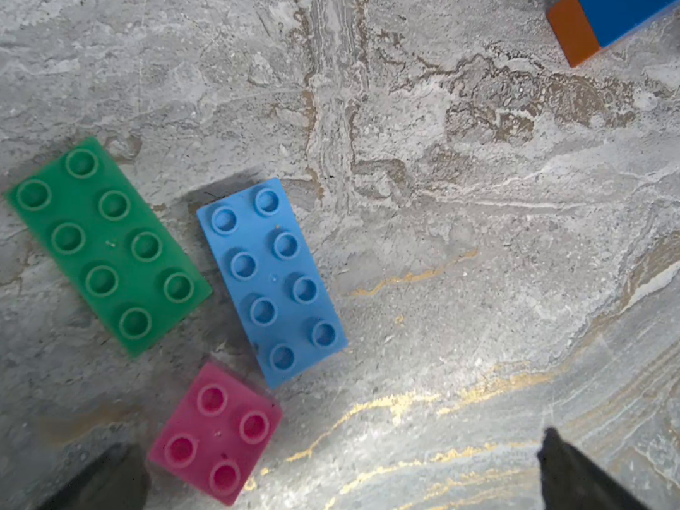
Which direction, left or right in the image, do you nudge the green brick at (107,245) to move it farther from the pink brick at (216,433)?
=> Left
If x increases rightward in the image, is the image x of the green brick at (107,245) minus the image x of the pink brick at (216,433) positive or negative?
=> Negative
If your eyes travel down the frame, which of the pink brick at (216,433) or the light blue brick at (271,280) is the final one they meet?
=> The pink brick
